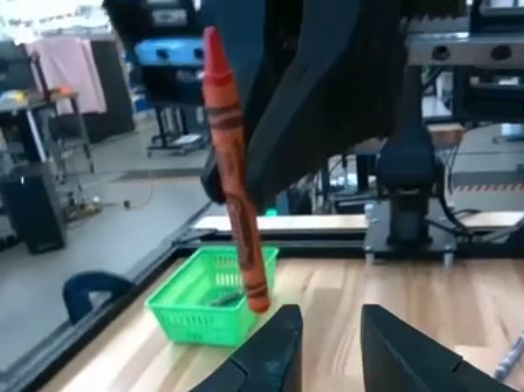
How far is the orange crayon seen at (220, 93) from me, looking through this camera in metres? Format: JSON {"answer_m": 0.116}
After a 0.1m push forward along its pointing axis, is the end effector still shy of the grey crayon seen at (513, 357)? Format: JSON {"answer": true}
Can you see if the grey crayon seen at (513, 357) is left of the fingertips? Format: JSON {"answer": false}
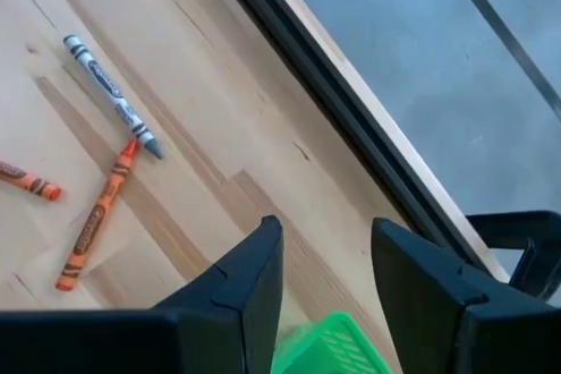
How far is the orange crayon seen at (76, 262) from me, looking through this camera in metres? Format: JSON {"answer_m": 0.203}
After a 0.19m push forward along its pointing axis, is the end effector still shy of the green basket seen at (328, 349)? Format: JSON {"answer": false}
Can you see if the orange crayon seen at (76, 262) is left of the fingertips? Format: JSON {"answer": true}
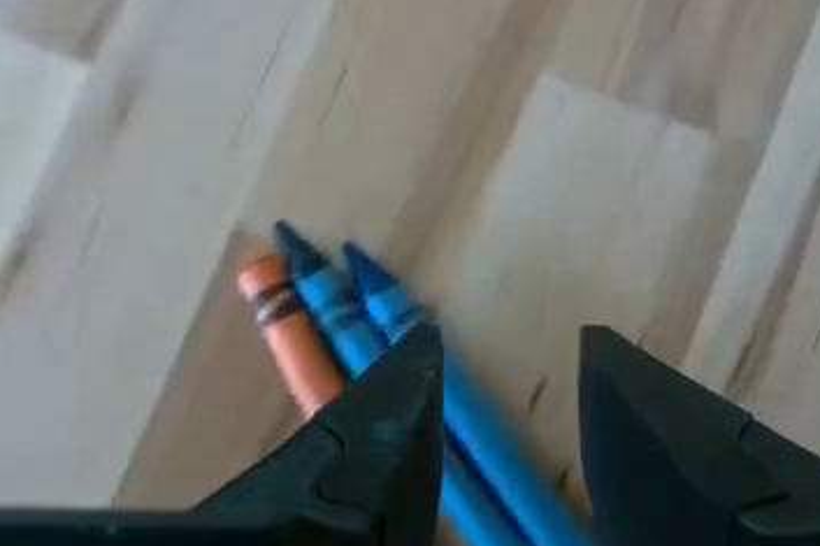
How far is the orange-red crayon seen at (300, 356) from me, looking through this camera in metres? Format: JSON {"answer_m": 0.137}
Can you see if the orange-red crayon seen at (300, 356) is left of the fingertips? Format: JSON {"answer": true}
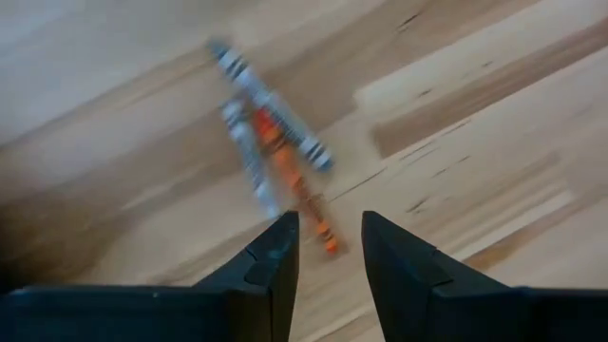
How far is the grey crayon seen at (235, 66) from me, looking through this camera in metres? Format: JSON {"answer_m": 0.164}
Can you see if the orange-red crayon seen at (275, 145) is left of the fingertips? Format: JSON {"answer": true}
